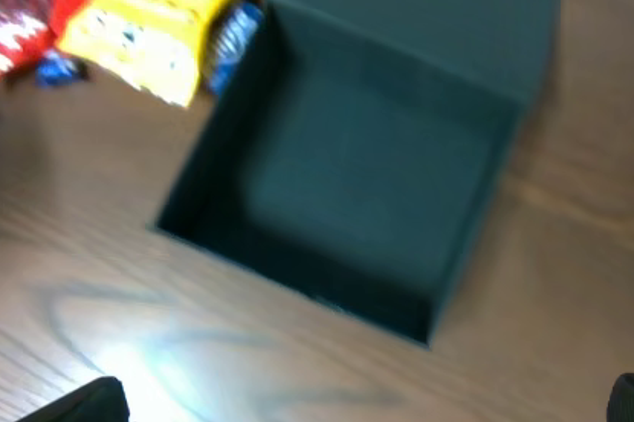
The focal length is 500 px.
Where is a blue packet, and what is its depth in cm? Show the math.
Pixel: (223, 45)
Endpoints: (207, 84), (250, 3)
Apparent span = sqrt((250 - 207)**2 + (84 - 3)**2) = 92 px
Actual span ~ 7.6 cm
Depth = focal length * actual span / apparent span = 500 * 7.6 / 92 = 41.3 cm
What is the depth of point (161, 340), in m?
0.381
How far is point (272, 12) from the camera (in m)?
0.354
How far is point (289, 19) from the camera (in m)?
0.359
